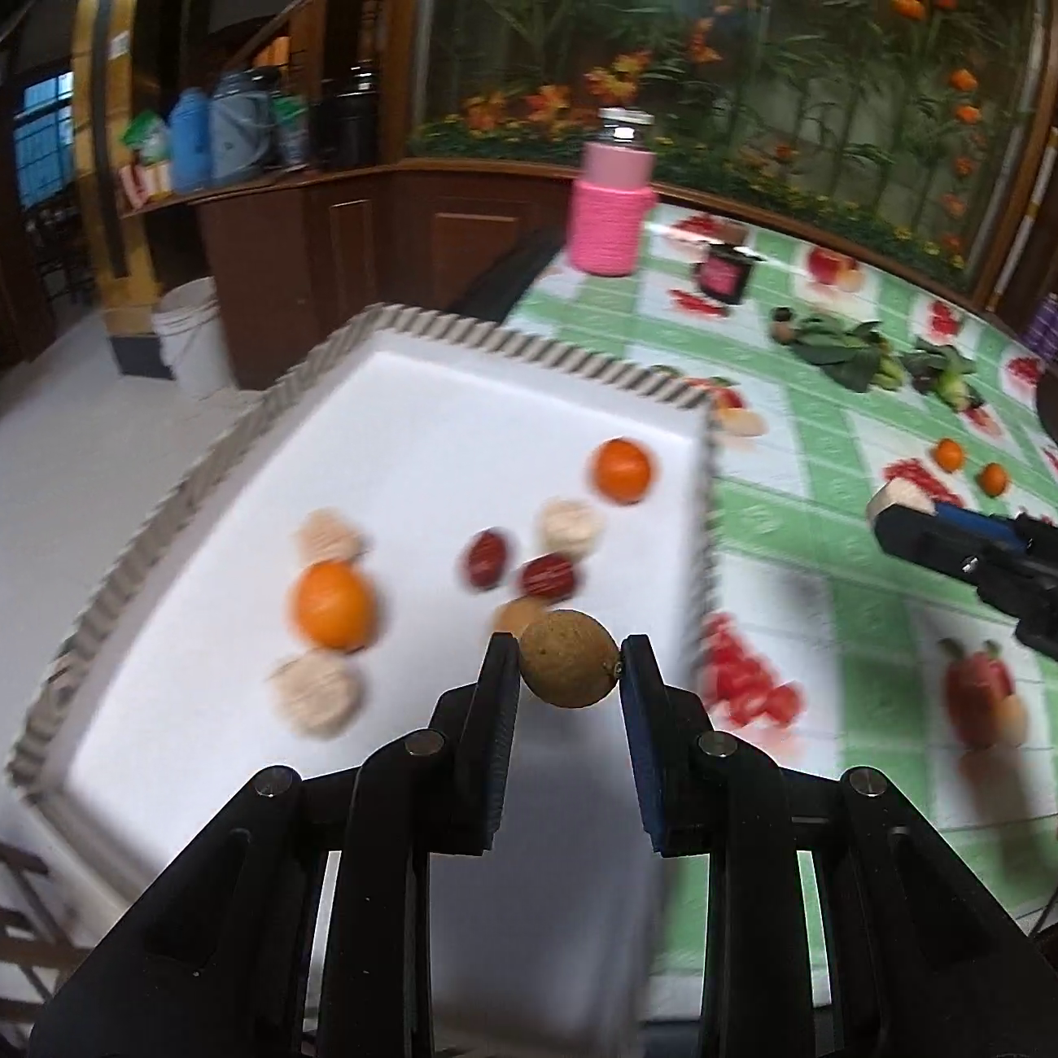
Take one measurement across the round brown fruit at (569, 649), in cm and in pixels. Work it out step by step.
Actual size ≈ 2.4 cm
Opposite edges: (566, 610), (574, 709)
Size in pixels = √((574 - 566)² + (709 - 610)²) = 99 px
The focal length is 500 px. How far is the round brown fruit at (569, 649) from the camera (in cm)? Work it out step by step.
Distance = focal length · actual size / size in pixels = 500 · 2.4 / 99 = 12.1 cm
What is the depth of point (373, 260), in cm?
123.2
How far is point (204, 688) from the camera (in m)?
0.15
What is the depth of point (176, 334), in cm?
121.7
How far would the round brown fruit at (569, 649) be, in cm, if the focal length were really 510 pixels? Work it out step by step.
Distance = focal length · actual size / size in pixels = 510 · 2.4 / 99 = 12.4 cm
